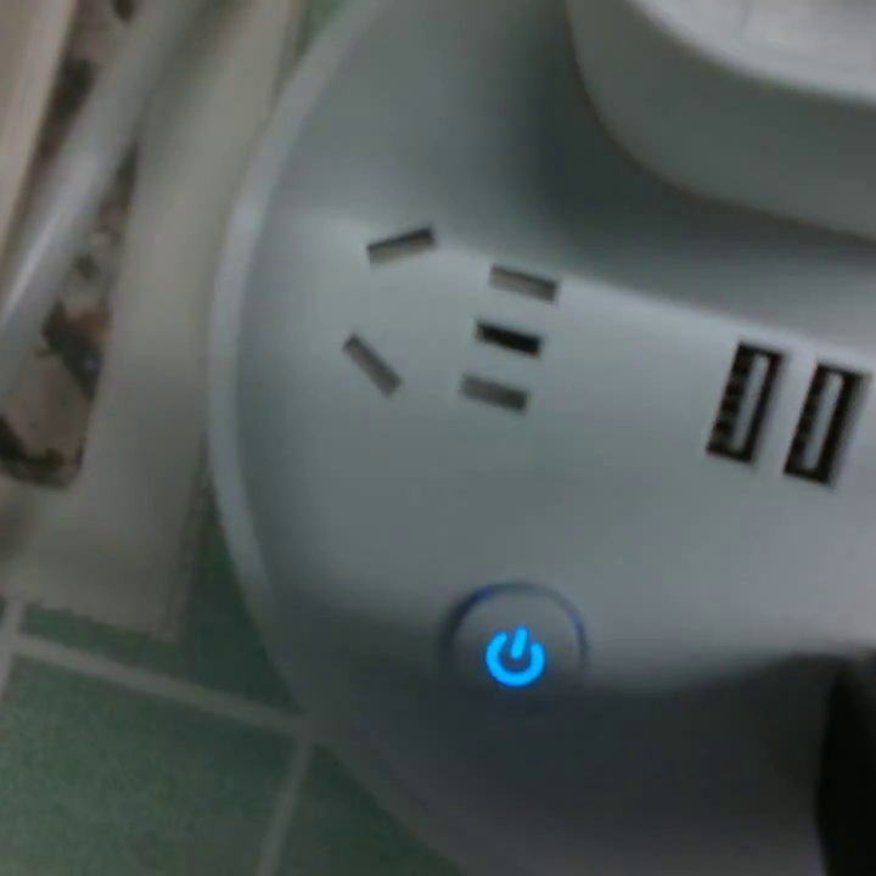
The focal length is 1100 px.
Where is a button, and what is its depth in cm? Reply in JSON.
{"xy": [516, 636], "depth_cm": 12.5}
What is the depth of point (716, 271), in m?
0.120
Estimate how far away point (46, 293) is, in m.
0.128
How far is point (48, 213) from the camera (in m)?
0.127
